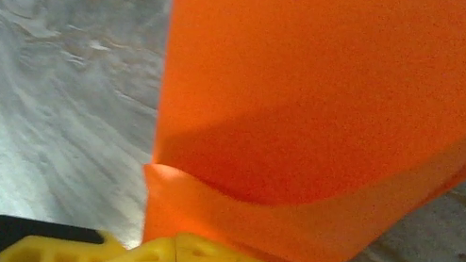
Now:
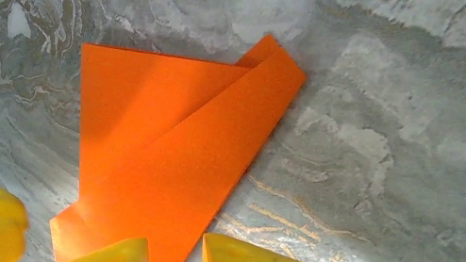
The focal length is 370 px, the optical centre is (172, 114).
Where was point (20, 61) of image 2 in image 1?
[70, 7]
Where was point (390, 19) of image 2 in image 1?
out of view
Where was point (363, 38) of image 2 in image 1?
out of view
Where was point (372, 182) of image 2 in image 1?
out of view
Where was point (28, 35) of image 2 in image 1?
out of view
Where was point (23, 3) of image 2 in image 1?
out of view
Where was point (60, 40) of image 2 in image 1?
out of view
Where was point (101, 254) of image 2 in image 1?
on the gripper
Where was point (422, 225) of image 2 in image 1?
out of view
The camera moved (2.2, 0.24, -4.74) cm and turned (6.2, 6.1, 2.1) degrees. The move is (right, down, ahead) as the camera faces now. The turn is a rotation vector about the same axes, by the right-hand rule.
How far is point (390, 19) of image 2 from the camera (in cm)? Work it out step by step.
Match in image 1: out of view, so can't triangulate
Estimated depth ≈ 8.7 cm
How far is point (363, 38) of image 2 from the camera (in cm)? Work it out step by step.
Match in image 1: out of view, so can't triangulate
Estimated depth ≈ 9.1 cm
